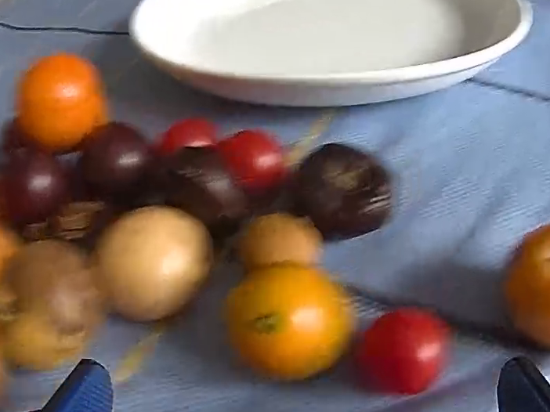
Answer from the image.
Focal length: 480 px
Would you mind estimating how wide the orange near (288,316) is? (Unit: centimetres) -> 3.7 cm.
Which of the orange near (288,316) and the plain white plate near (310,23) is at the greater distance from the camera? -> The plain white plate.
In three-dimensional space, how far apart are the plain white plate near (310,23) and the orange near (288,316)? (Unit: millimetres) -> 247 mm.
